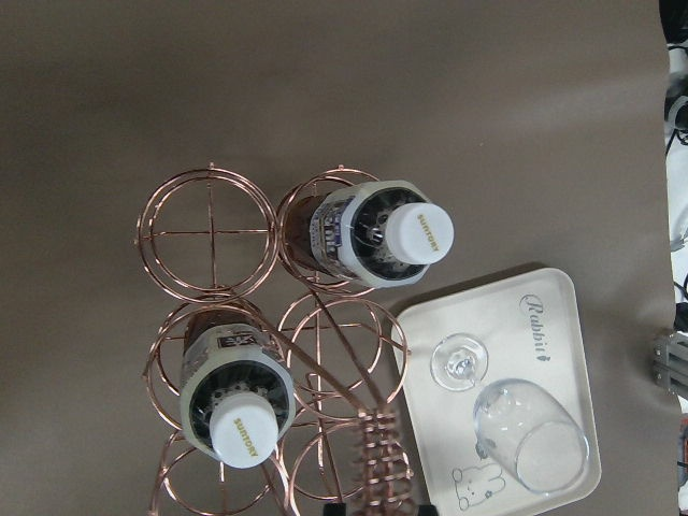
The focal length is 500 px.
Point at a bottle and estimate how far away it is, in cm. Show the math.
Location: (371, 235)
Edge pixels: (362, 183), (376, 287)
Apparent size = sqrt((376 - 362)^2 + (287 - 183)^2) = 105 px
Actual size ≈ 6.6 cm
Distance = focal length * actual size / apparent size = 500 * 6.6 / 105 = 31.4 cm
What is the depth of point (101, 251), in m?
0.49
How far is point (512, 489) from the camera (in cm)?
62.5
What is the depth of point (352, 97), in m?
0.49
